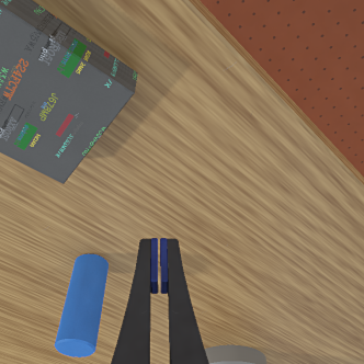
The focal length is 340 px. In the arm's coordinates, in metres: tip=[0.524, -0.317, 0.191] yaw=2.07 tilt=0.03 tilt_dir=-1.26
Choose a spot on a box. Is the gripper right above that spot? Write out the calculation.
Box: pixel (34, 86)
Where the gripper would land: (163, 95)
Gap right in the image ≈ -0.062 m
Gap up in the image ≈ 0.019 m
Image right, in the arm's axes = (cos(yaw), sin(yaw)) = (cos(2.07), sin(2.07)) = (-0.479, 0.878)
Image up, in the arm's axes = (-sin(yaw), cos(yaw)) = (-0.878, -0.479)
Move = gap right × image right + gap up × image up = -0.062 × (-0.479, 0.878) + 0.019 × (-0.878, -0.479) = (0.013, -0.064) m
New position = tip + move = (0.524, -0.317) + (0.013, -0.064) = (0.537, -0.381) m
Length of the move = √(0.013² + (-0.064)²) = 0.065 m
Lined up (within 0.02 m)? 0.065 ≥ 0.02, so no
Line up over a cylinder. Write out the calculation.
Cylinder: pixel (83, 307)
Where the gripper would land: (163, 95)
Gap right in the image ≈ -0.058 m
Gap up in the image ≈ -0.147 m
Image right, in the arm's axes = (cos(yaw), sin(yaw)) = (cos(2.07), sin(2.07)) = (-0.479, 0.878)
Image up, in the arm's axes = (-sin(yaw), cos(yaw)) = (-0.878, -0.479)
Move = gap right × image right + gap up × image up = -0.058 × (-0.479, 0.878) + (-0.147) × (-0.878, -0.479) = (0.157, 0.019) m
New position = tip + move = (0.524, -0.317) + (0.157, 0.019) = (0.681, -0.298) m
Length of the move = √(0.157² + 0.019²) = 0.158 m
Lined up already (within 0.02 m)? 0.158 ≥ 0.02, so no
